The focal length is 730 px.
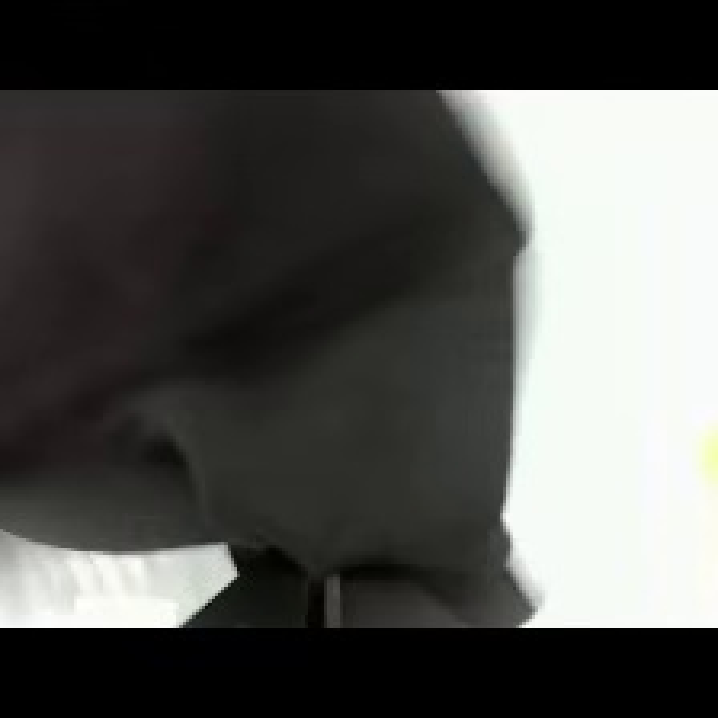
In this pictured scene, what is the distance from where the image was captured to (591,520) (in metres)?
0.322

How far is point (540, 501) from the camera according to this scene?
0.327m

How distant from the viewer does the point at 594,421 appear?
309 millimetres

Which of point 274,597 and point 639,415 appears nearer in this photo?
point 274,597

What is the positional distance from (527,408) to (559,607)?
0.096 m

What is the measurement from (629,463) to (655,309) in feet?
0.216

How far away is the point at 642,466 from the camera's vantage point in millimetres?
309

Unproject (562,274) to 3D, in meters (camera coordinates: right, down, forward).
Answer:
(0.101, -0.050, 0.296)

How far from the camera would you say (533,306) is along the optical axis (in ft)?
0.994

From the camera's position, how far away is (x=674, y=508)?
31.0 cm

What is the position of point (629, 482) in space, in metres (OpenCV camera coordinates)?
(0.135, 0.035, 0.312)

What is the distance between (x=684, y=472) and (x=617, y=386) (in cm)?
4.6

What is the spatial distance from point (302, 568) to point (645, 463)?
20.7 cm

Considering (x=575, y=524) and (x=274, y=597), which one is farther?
(x=575, y=524)

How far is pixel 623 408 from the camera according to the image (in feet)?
0.998

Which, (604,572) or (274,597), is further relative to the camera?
(604,572)

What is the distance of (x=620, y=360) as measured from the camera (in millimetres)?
299

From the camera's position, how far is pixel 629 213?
0.282 metres

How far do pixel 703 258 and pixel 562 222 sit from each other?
53mm

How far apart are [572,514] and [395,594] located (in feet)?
0.675

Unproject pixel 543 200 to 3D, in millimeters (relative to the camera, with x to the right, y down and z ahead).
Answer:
(91, -78, 290)
